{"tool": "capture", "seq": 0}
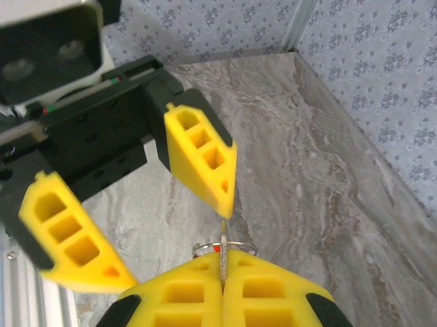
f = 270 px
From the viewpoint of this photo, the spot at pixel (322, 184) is fifty-nine centimetres away.
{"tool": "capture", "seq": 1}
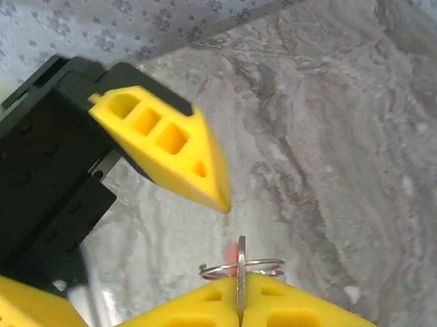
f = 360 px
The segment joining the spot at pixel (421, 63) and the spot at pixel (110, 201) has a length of sixty-three centimetres.
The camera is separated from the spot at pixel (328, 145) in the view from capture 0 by sixty-six centimetres.
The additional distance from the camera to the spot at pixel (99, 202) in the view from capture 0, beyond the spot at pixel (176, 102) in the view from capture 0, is thirty-four centimetres.
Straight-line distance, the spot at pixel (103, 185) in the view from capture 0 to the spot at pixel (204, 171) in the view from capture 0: eight centimetres.
